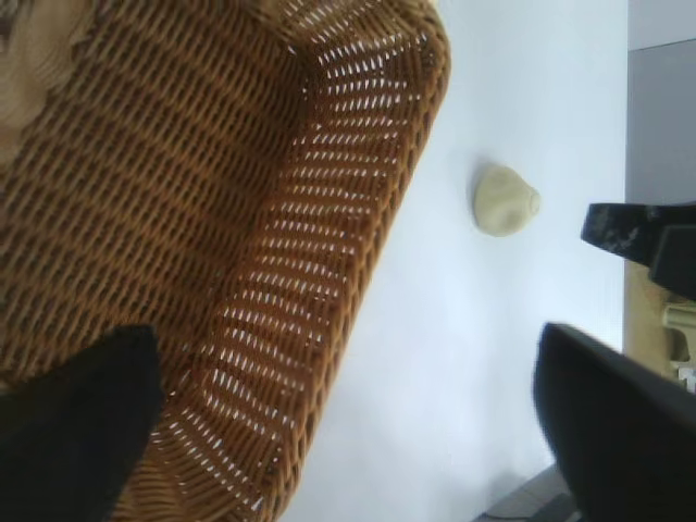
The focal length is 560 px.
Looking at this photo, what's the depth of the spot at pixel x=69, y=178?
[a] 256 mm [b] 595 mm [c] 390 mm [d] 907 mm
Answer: a
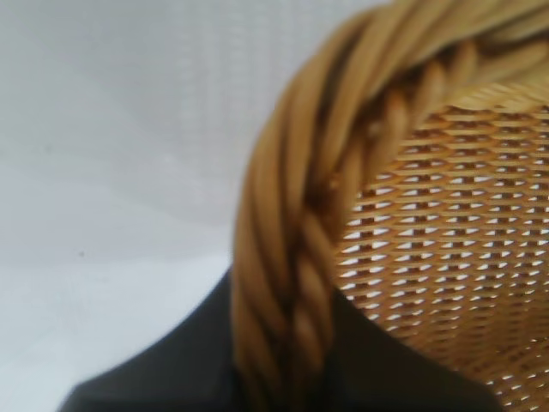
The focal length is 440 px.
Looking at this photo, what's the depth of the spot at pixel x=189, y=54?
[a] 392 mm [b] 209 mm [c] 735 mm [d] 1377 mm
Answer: b
